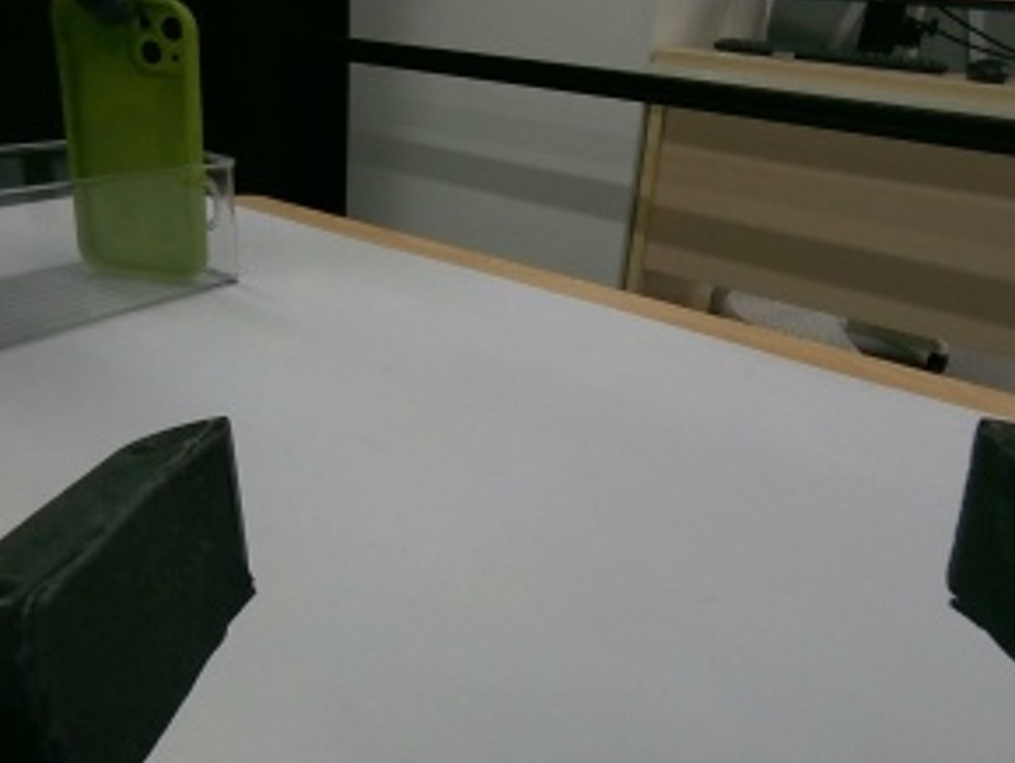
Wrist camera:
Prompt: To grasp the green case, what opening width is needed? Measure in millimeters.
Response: 77 mm

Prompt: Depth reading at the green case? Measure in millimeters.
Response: 415 mm

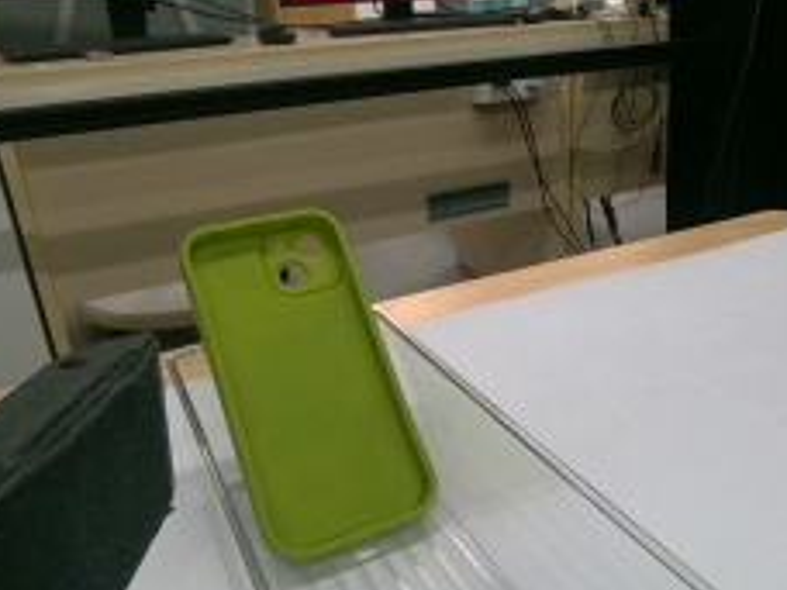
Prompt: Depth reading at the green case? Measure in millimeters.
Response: 321 mm

